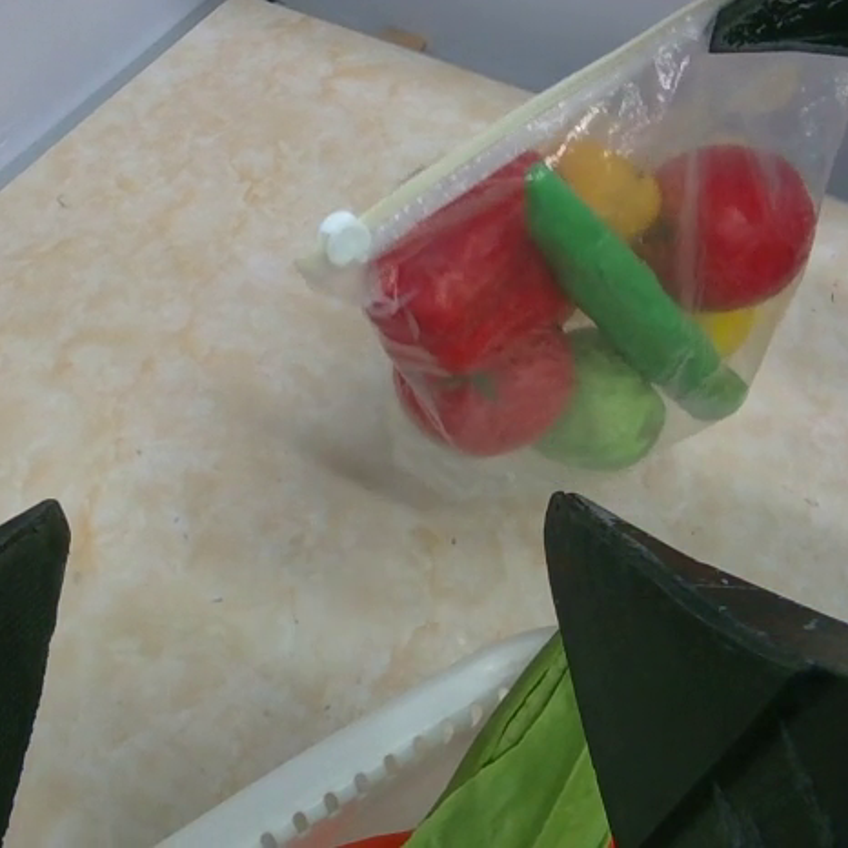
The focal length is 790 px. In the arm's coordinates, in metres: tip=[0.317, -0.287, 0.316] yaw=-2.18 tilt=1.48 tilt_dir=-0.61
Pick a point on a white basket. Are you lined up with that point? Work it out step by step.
White basket: pixel (353, 792)
Where the gripper would land, going straight down: (331, 789)
Gap right in the picture ≈ 0.009 m
Gap up in the picture ≈ -0.025 m
Picture right, in the arm's axes = (cos(yaw), sin(yaw)) = (cos(-2.18), sin(-2.18)) = (-0.572, -0.820)
Picture up, in the arm's axes = (-sin(yaw), cos(yaw)) = (0.820, -0.572)
Move = gap right * picture right + gap up * picture up = 0.009 * (-0.572, -0.820) + (-0.025) * (0.820, -0.572) = (-0.026, 0.007) m
Target = tip + move = (0.317, -0.287) + (-0.026, 0.007) = (0.291, -0.280) m
Length of the move = sqrt((-0.026)^2 + 0.007^2) = 0.027 m
Lined up (within 0.02 m)? 0.027 >= 0.02, so no
